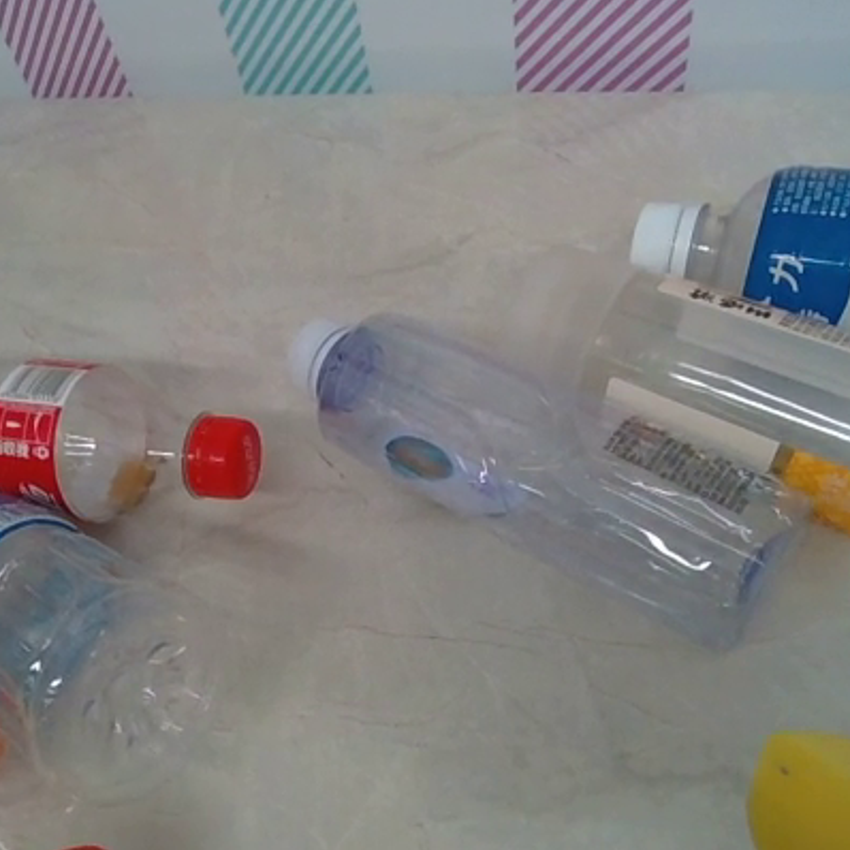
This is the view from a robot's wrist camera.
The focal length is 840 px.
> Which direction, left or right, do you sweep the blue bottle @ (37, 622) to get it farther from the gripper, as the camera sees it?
Left
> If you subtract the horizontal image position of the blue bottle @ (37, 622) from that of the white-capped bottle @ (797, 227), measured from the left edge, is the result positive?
Yes
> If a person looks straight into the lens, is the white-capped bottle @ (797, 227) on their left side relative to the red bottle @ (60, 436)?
Yes
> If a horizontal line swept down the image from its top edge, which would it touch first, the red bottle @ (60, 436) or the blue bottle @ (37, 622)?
The red bottle
